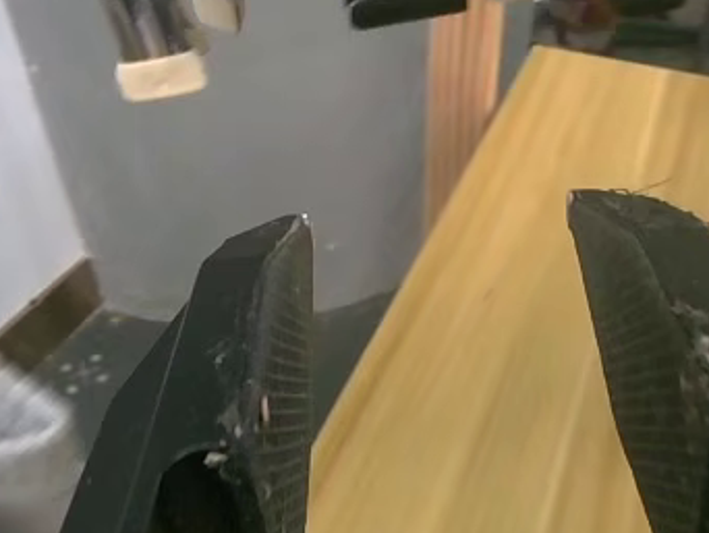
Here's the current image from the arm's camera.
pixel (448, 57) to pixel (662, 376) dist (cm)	44.0
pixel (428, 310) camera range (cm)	39.5
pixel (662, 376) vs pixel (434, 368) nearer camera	pixel (662, 376)
